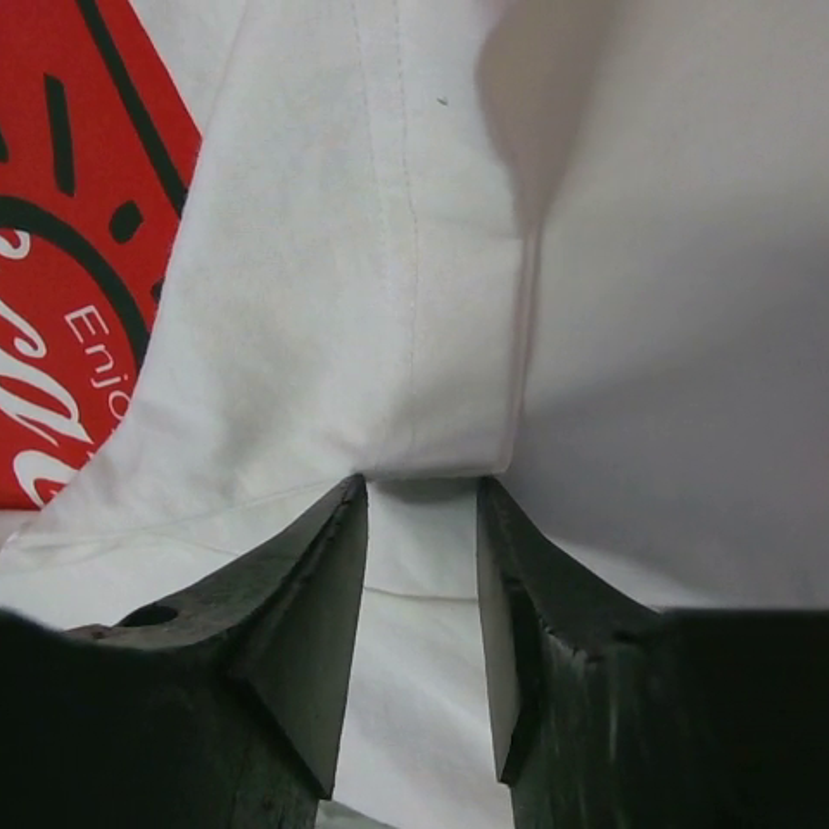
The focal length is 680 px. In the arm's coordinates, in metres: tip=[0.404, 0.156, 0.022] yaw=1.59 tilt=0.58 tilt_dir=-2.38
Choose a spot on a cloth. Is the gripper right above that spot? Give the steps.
Cloth: at (634, 258)
Where the gripper would land: (425, 489)
Error right in the picture ≈ 0.039 m
Error up in the picture ≈ 0.054 m
Picture right, in the arm's axes = (cos(yaw), sin(yaw)) = (cos(1.59), sin(1.59)) = (-0.019, 1.000)
Picture up, in the arm's axes = (-sin(yaw), cos(yaw)) = (-1.000, -0.019)
Move = error right × picture right + error up × picture up = 0.039 × (-0.019, 1.000) + 0.054 × (-1.000, -0.019) = (-0.055, 0.038) m
New position = tip + move = (0.404, 0.156) + (-0.055, 0.038) = (0.349, 0.194) m
Distance to move = √((-0.055)² + 0.038²) = 0.067 m
Lined up (within 0.02 m)? 0.067 ≥ 0.02, so no
